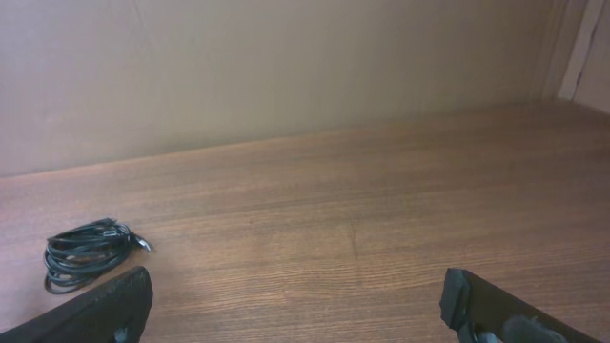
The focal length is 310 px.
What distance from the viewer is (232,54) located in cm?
55.2

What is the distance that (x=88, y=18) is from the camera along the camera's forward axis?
0.510 metres

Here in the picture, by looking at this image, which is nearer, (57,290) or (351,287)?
(351,287)

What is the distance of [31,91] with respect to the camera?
22.08 inches

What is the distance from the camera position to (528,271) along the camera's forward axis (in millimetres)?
279

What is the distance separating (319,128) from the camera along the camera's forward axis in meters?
0.629

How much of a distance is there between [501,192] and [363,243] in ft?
0.628

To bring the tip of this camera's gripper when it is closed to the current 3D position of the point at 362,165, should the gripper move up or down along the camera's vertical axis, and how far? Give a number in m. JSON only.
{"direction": "up", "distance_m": 0.043}

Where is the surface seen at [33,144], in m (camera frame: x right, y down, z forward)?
(-0.534, -0.053, 0.609)

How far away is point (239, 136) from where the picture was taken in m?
0.629

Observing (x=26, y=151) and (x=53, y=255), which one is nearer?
(x=53, y=255)

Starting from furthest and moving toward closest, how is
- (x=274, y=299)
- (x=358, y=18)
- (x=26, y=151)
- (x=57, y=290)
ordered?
(x=26, y=151) → (x=358, y=18) → (x=57, y=290) → (x=274, y=299)

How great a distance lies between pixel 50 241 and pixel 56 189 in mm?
252

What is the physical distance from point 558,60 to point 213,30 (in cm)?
64.1

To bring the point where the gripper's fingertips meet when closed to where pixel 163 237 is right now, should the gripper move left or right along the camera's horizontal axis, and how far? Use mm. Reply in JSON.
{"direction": "left", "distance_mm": 176}

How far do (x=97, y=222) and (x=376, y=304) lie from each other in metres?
0.355

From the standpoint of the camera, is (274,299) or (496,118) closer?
(274,299)

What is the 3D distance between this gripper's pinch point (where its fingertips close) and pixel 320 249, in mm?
250

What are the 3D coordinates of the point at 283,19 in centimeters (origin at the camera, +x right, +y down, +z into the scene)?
(-3.2, -26.0, 52.9)

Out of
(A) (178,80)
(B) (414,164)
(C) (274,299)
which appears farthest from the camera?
(A) (178,80)

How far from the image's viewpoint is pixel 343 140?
569 mm

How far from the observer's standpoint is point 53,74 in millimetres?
549

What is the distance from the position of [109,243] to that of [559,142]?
641 millimetres

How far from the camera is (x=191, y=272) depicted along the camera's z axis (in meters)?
0.334

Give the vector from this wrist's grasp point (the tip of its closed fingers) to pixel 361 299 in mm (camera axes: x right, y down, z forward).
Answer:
(54, 81, 182)

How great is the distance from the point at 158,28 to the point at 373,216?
1.545 ft

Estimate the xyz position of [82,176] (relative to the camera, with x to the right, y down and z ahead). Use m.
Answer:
(-0.419, 0.012, 0.585)
